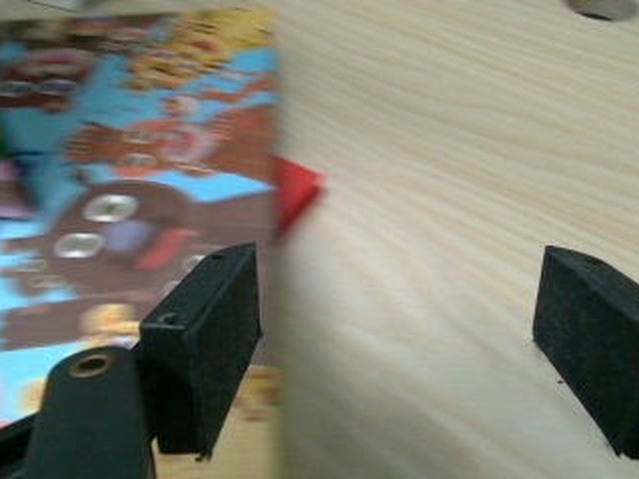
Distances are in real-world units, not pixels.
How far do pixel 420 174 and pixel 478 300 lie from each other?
66 millimetres

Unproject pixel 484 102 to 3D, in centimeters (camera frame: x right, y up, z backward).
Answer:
(8.6, 7.2, -22.0)

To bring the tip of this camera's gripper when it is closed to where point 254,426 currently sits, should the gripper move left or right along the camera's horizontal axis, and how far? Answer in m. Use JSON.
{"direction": "left", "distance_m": 0.033}

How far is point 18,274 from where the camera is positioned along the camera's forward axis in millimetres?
135

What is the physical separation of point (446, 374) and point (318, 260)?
0.063 m

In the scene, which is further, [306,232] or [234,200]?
[306,232]

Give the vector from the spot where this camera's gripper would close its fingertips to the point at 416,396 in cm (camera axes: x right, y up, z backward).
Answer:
(1.3, -4.3, -2.4)

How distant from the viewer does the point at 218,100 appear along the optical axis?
18.4cm

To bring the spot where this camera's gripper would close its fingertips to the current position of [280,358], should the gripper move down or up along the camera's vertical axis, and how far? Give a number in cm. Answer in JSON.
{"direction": "down", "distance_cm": 3.3}

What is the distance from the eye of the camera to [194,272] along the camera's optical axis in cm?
8.2

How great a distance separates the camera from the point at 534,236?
168 millimetres

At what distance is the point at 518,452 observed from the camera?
0.402 ft

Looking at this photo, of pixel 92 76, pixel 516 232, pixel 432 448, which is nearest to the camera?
pixel 432 448

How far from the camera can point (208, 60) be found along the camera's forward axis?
0.203 metres

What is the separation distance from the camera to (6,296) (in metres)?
0.131

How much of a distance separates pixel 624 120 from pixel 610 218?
6.9cm

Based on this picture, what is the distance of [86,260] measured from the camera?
0.137 meters

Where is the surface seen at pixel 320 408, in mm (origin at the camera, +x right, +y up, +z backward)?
(1, -53, -136)

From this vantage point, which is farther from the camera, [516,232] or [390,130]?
[390,130]

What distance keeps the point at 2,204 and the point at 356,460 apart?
13.8 cm

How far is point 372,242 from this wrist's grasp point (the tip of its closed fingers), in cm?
6.1

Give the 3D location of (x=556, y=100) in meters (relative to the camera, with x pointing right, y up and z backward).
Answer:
(0.124, 0.073, -0.217)

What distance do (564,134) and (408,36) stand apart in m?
0.114

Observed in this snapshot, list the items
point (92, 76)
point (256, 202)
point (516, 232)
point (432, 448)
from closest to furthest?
point (432, 448), point (256, 202), point (516, 232), point (92, 76)

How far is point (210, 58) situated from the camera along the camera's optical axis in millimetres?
204

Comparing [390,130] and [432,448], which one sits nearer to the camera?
[432,448]
